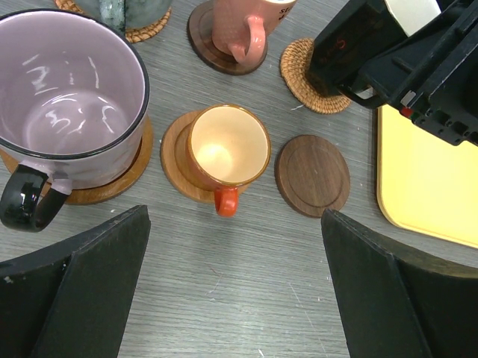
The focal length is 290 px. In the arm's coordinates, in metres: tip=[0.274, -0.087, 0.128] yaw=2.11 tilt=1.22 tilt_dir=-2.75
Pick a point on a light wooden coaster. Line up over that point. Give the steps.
Light wooden coaster: at (93, 195)
Spot straight below the gripper: (186, 237)
Offset right in the image ≈ -0.074 m
Offset up in the image ≈ 0.026 m
Image right, in the arm's axes = (cos(yaw), sin(yaw)) = (cos(2.11), sin(2.11)) = (-0.513, 0.858)
Image up, in the arm's axes = (-sin(yaw), cos(yaw)) = (-0.858, -0.513)
Move = offset right × image right + offset up × image up = -0.074 × (-0.513, 0.858) + 0.026 × (-0.858, -0.513) = (0.016, -0.077) m
Goal = tip + move = (0.274, -0.087) + (0.016, -0.077) = (0.290, -0.164) m
Distance to move = √(0.016² + (-0.077)²) = 0.079 m
Lined up before moving (within 0.02 m)? 0.079 ≥ 0.02, so no
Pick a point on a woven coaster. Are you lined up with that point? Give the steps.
Woven coaster: at (135, 35)
Spot straight below the gripper: (186, 237)
Offset right in the image ≈ -0.062 m
Offset up in the image ≈ 0.181 m
Image right, in the arm's axes = (cos(yaw), sin(yaw)) = (cos(2.11), sin(2.11)) = (-0.513, 0.858)
Image up, in the arm's axes = (-sin(yaw), cos(yaw)) = (-0.858, -0.513)
Move = offset right × image right + offset up × image up = -0.062 × (-0.513, 0.858) + 0.181 × (-0.858, -0.513) = (-0.123, -0.146) m
Goal = tip + move = (0.274, -0.087) + (-0.123, -0.146) = (0.151, -0.233) m
Distance to move = √((-0.123)² + (-0.146)²) = 0.191 m
Lined up (within 0.02 m)? 0.191 ≥ 0.02, so no
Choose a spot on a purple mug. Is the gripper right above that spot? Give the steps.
Purple mug: at (75, 83)
Spot straight below the gripper: (186, 237)
Offset right in the image ≈ -0.096 m
Offset up in the image ≈ 0.099 m
Image right, in the arm's axes = (cos(yaw), sin(yaw)) = (cos(2.11), sin(2.11)) = (-0.513, 0.858)
Image up, in the arm's axes = (-sin(yaw), cos(yaw)) = (-0.858, -0.513)
Move = offset right × image right + offset up × image up = -0.096 × (-0.513, 0.858) + 0.099 × (-0.858, -0.513) = (-0.036, -0.133) m
Goal = tip + move = (0.274, -0.087) + (-0.036, -0.133) = (0.238, -0.220) m
Distance to move = √((-0.036)² + (-0.133)²) = 0.138 m
Lined up (within 0.02 m)? 0.138 ≥ 0.02, so no
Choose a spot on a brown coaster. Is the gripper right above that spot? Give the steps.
Brown coaster: at (312, 177)
Spot straight below the gripper: (186, 237)
Offset right in the image ≈ 0.125 m
Offset up in the image ≈ 0.067 m
Image right, in the arm's axes = (cos(yaw), sin(yaw)) = (cos(2.11), sin(2.11)) = (-0.513, 0.858)
Image up, in the arm's axes = (-sin(yaw), cos(yaw)) = (-0.858, -0.513)
Move = offset right × image right + offset up × image up = 0.125 × (-0.513, 0.858) + 0.067 × (-0.858, -0.513) = (-0.122, 0.073) m
Goal = tip + move = (0.274, -0.087) + (-0.122, 0.073) = (0.152, -0.014) m
Distance to move = √((-0.122)² + 0.073²) = 0.142 m
Lined up (within 0.02 m)? 0.142 ≥ 0.02, so no
